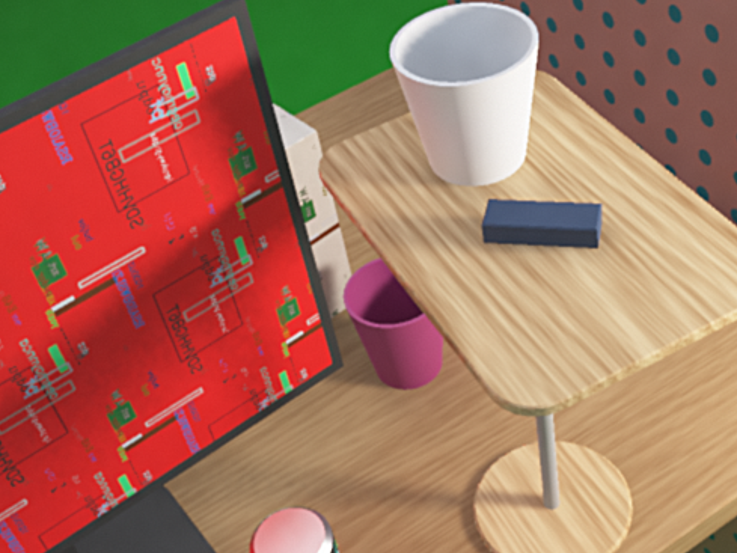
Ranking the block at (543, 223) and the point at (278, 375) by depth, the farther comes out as the point at (278, 375).
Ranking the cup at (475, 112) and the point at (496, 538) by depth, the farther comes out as the point at (496, 538).
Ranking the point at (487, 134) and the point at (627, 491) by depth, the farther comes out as the point at (627, 491).
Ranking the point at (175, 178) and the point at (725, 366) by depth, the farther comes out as the point at (725, 366).
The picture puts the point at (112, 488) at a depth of 76.4 cm.
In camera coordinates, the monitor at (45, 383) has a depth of 68.4 cm.
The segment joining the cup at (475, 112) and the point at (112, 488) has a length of 36.8 cm.
